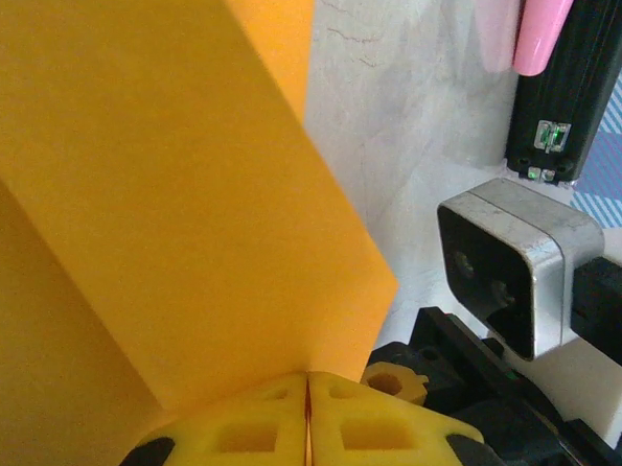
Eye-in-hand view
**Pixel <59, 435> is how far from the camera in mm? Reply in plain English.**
The depth of pixel <59, 435> is 67 millimeters.

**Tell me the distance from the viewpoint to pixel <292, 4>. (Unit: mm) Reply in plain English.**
In camera coordinates, pixel <292, 4> has a depth of 83 millimeters.

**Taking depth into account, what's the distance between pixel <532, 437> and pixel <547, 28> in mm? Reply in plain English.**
In the real scene, pixel <532, 437> and pixel <547, 28> are separated by 253 millimeters, point to point.

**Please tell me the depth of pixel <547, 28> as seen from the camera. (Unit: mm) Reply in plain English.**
The range from the camera to pixel <547, 28> is 263 millimeters.

